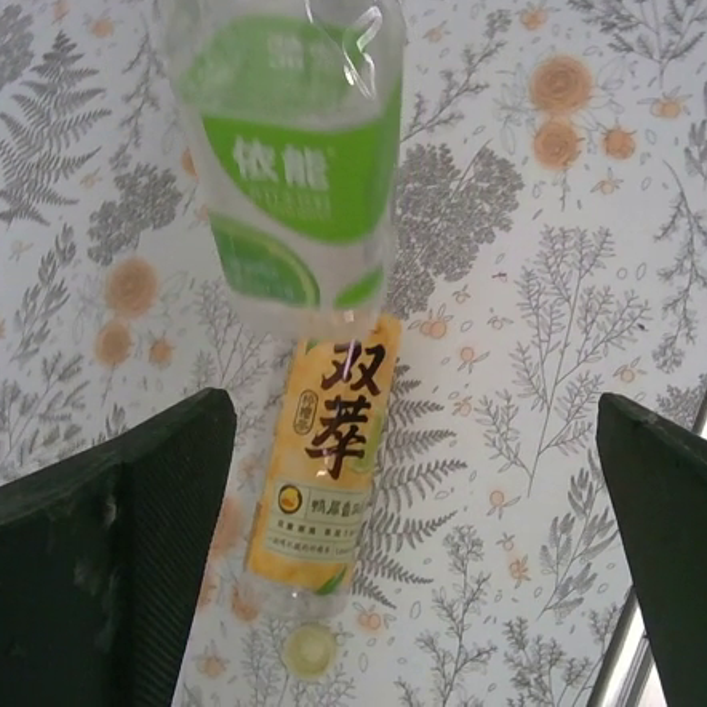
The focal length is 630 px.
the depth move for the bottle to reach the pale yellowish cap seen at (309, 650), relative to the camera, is farther
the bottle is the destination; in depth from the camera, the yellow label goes closer
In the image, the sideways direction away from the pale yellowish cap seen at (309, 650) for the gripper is right.
